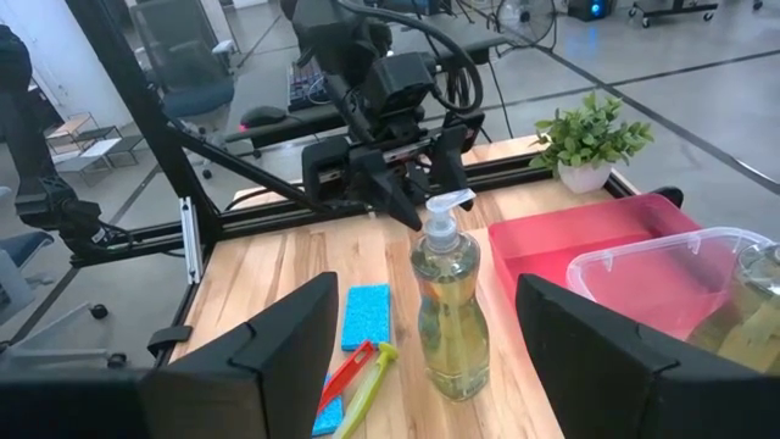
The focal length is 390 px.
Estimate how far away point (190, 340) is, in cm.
55.6
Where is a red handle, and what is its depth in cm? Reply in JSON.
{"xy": [358, 359], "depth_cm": 47.3}
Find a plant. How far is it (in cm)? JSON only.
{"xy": [583, 139], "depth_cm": 60.9}
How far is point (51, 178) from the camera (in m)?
0.664
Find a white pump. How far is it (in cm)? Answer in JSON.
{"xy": [440, 229], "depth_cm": 31.8}
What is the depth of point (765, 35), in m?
3.152
